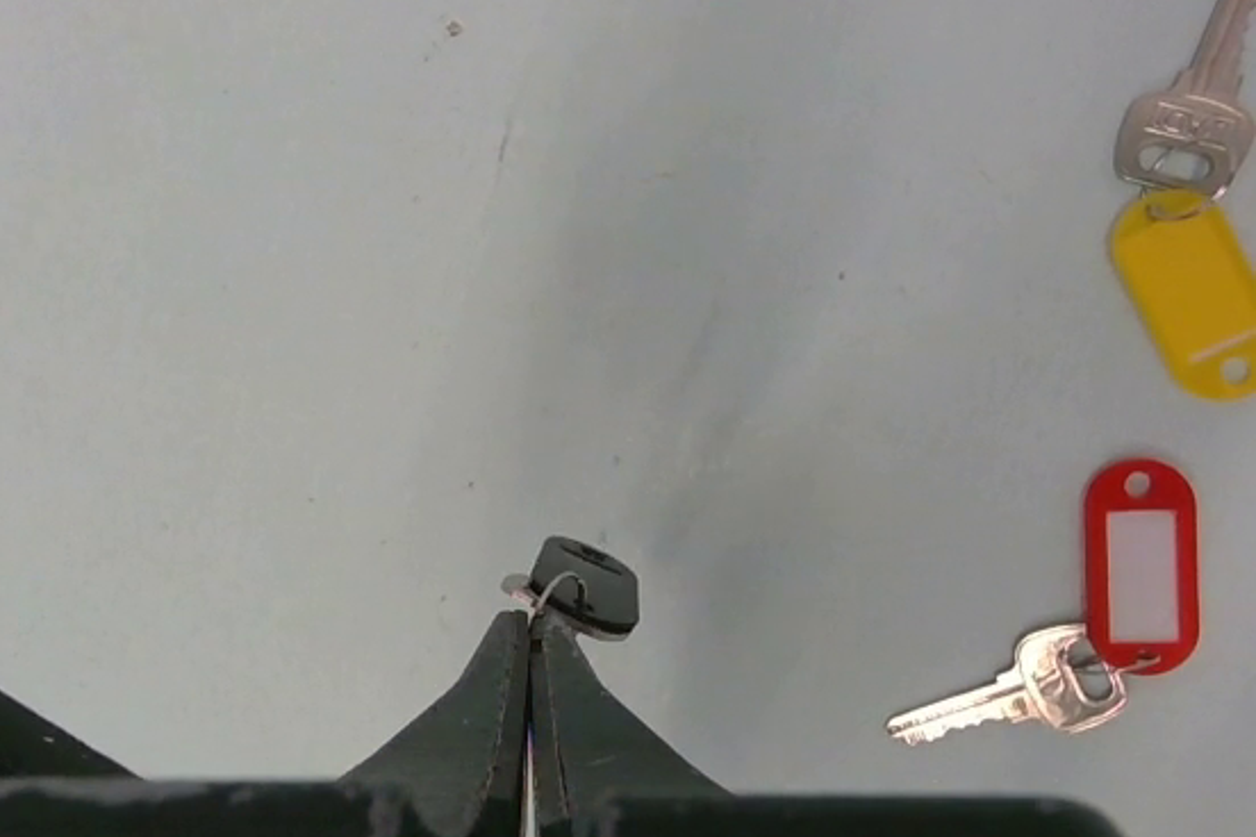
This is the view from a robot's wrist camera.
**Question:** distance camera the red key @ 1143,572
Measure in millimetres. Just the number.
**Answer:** 199

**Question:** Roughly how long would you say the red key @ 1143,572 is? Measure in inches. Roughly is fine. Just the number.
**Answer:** 2

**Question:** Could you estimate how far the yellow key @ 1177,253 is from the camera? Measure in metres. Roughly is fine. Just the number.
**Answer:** 0.19

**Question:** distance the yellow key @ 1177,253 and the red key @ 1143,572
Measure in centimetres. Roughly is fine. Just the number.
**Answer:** 7

